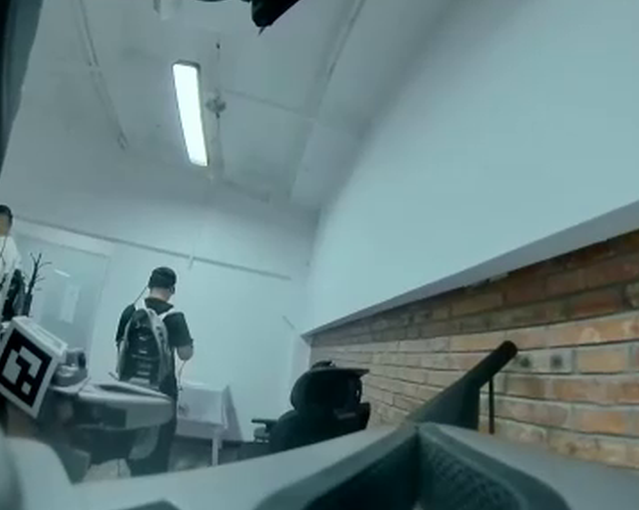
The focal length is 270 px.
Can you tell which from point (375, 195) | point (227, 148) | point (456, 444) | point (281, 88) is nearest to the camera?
point (456, 444)

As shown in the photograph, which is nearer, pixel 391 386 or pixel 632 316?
pixel 632 316

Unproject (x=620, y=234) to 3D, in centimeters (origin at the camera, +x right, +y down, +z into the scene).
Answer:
(55.8, -6.2, 30.5)

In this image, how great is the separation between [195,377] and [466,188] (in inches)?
133.51

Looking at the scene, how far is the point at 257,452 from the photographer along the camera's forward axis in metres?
1.73

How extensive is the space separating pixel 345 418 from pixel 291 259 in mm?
2933

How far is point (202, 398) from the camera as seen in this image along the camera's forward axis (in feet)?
8.44

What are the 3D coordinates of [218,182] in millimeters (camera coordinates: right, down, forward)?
(-1420, -996, 3885)

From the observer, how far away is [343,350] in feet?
6.26

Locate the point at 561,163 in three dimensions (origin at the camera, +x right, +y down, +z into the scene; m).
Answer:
(0.436, -0.197, 0.364)

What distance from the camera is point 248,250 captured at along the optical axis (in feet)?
11.98

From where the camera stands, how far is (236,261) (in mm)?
3580

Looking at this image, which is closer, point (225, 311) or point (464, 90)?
point (464, 90)

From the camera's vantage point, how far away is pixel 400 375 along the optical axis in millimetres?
1027

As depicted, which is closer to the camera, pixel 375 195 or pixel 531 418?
pixel 531 418

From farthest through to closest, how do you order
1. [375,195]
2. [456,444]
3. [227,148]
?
[227,148], [375,195], [456,444]

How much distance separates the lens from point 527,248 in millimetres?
428

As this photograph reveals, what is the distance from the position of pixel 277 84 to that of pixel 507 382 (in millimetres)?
2649

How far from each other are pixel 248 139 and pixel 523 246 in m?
3.10

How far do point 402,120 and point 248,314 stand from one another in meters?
2.79

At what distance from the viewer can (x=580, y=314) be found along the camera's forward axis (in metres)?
0.36

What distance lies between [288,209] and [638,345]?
3.91m

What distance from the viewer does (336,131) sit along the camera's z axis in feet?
8.19
